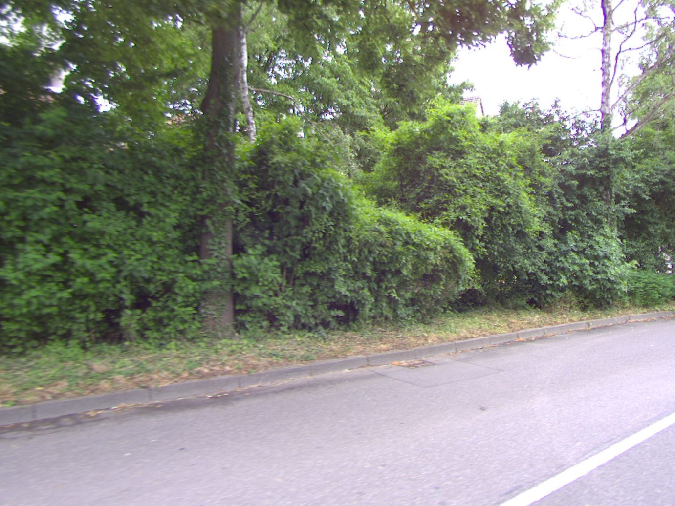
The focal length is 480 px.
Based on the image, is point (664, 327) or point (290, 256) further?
point (664, 327)

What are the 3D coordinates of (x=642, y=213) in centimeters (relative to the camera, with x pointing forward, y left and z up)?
(1479, -956, 118)

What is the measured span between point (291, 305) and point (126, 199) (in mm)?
2712

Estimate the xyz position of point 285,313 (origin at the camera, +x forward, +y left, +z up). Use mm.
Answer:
(7308, 788, -888)

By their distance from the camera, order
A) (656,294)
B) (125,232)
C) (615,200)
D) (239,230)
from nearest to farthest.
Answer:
(125,232) → (239,230) → (615,200) → (656,294)

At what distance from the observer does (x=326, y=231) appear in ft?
25.1

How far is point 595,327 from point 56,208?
10.3m

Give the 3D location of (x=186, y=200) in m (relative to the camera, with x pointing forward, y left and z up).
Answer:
(6.41, 1.98, 0.66)

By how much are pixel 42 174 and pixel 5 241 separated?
105cm

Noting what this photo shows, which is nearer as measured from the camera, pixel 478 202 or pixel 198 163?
pixel 198 163

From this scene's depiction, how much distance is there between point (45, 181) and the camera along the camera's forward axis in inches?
218

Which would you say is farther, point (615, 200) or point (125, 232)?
point (615, 200)

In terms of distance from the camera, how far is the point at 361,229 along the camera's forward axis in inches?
306

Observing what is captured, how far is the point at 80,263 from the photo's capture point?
562 centimetres

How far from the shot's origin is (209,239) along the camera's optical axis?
6534 mm

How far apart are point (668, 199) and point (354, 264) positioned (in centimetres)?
1276

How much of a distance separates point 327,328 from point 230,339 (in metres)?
1.84

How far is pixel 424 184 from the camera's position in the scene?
34.2 ft

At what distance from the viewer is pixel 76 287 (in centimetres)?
581

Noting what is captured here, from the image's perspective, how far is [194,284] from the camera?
254 inches

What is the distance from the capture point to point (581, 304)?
12.5 meters

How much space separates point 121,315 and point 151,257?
763 millimetres

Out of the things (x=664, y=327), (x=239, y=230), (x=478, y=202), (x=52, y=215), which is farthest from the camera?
(x=664, y=327)
